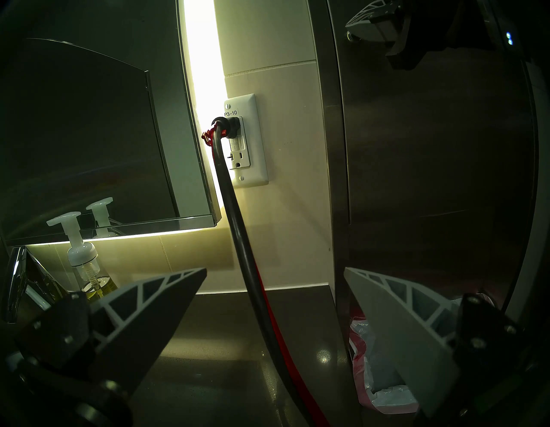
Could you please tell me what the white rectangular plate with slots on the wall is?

An electrical outlet.

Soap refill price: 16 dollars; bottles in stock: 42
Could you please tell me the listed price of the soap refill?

The soap refill is listed at 16 dollars.

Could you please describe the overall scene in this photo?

The photo looks toward a tiled wall above a dark, shiny counter, with a brightly lit mirror on the left and a dark panel on the right. A thick cable runs down from a wall outlet, and a pump bottle stands on the left. Two gripper fingers reach in from the lower sides.

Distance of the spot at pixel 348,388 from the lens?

That's 18.6 centimeters.

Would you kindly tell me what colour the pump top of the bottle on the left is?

The pump top is white.

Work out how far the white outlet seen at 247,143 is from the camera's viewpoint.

27.9 centimeters, roughly.

